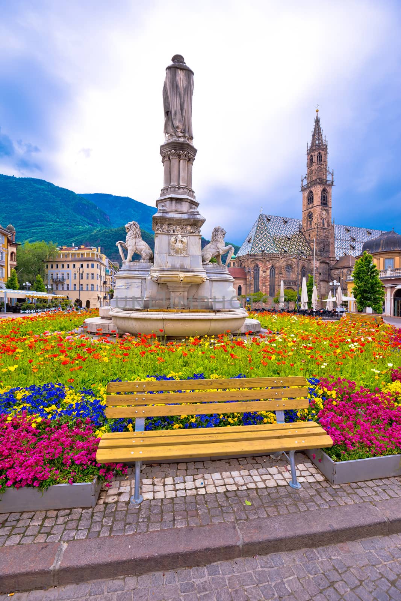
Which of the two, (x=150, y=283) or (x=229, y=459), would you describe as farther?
(x=150, y=283)

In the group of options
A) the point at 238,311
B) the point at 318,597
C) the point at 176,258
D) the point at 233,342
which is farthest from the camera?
the point at 176,258

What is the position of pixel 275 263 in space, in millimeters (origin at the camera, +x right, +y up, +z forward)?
(18704, 9212, 71062)

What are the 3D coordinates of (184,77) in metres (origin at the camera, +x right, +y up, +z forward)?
(-0.71, 9.87, 12.61)

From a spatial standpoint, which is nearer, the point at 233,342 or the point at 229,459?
the point at 229,459

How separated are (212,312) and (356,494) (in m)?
6.28

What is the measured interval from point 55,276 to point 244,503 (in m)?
76.1

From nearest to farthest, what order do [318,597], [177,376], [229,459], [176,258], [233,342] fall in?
[318,597], [229,459], [177,376], [233,342], [176,258]

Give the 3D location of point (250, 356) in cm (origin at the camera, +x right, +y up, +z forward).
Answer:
(100, -114, 578)

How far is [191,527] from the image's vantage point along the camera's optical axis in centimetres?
237

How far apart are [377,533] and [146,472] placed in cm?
224

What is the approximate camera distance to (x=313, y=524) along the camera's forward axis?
2422 millimetres

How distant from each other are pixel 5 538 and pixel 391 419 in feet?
14.0

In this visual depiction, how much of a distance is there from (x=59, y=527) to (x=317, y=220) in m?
81.1

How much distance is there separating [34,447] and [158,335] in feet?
16.7

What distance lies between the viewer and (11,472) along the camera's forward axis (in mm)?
2451

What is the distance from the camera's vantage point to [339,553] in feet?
7.60

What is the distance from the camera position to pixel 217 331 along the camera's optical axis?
8195 millimetres

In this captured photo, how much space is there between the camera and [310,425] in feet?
10.4

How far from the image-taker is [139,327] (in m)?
7.93

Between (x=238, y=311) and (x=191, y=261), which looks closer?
(x=238, y=311)

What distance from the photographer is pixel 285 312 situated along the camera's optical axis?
20.8 meters

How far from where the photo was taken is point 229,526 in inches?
93.0
